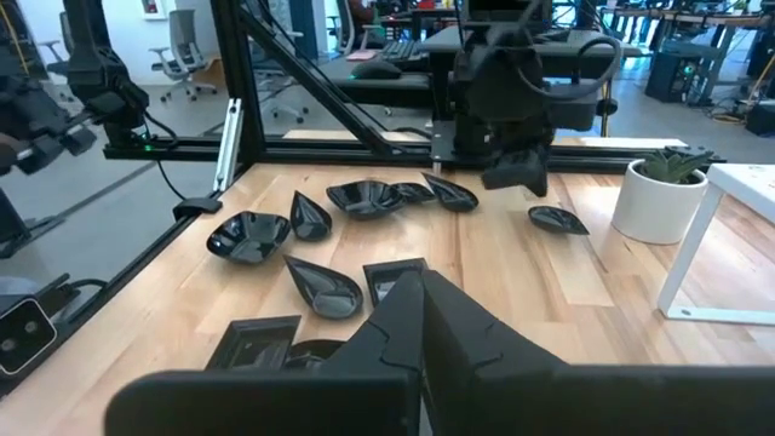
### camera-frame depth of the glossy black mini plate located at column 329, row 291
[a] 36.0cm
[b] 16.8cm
[a]

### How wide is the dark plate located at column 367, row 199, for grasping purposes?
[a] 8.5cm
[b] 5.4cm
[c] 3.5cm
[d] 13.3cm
[a]

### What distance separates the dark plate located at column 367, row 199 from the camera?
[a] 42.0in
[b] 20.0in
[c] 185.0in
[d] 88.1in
[b]

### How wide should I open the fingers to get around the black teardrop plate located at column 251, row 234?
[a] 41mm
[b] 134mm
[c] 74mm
[c]

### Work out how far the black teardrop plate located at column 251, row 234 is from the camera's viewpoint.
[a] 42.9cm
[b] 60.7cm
[a]

